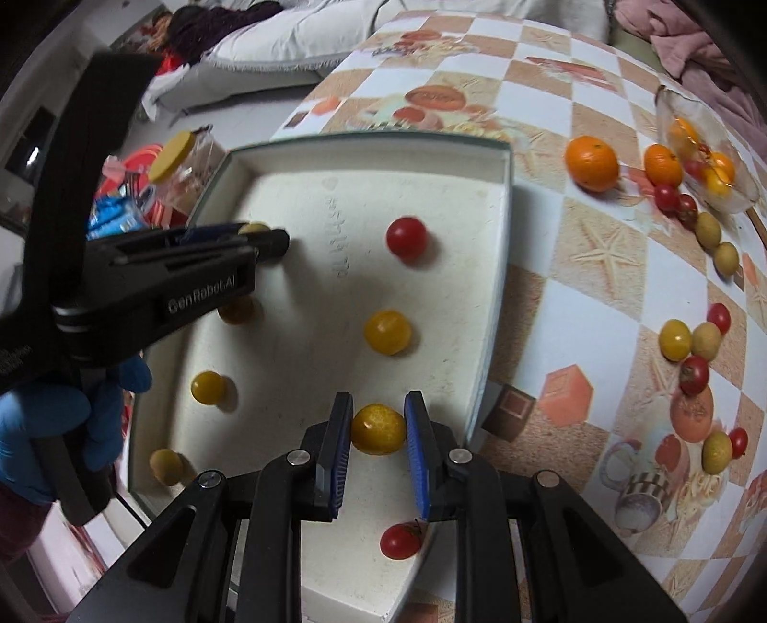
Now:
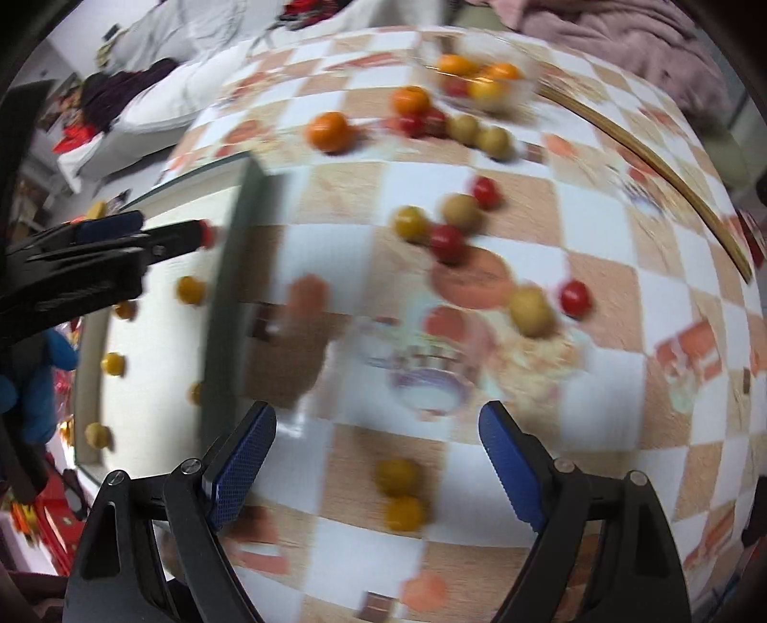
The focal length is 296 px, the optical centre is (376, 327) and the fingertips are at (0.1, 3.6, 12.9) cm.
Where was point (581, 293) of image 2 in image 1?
[742, 440]
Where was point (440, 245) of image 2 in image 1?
[695, 379]
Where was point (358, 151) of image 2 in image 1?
[615, 203]
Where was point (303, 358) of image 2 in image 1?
[549, 471]
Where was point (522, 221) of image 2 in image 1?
[727, 355]
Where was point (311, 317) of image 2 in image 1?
[569, 425]
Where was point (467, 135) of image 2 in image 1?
[712, 242]
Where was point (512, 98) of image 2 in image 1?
[731, 204]
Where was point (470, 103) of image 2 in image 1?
[701, 190]
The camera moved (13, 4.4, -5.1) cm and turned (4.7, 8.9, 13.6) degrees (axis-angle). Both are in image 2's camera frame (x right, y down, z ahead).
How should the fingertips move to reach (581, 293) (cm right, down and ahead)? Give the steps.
Same point in image 1: (742, 440)
Lens distortion: too large to triangulate
Depth by eye ≈ 13.8 cm
Right of the camera ≈ 11.6 cm
Down from the camera ≈ -1.9 cm
From the fingertips = (right, down, depth) − fingertips = (11.6, -1.9, 13.8) − (0.1, 3.6, 12.9) = (11.5, -5.5, 0.9) cm
Between the fingers? no
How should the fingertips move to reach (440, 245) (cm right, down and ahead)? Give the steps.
Same point in image 1: (695, 379)
Lens distortion: too large to triangulate
Depth by eye ≈ 16.1 cm
Right of the camera ≈ 3.6 cm
Down from the camera ≈ -4.7 cm
From the fingertips = (right, down, depth) − fingertips = (3.6, -4.7, 16.1) − (0.1, 3.6, 12.9) = (3.5, -8.3, 3.2) cm
Between the fingers? no
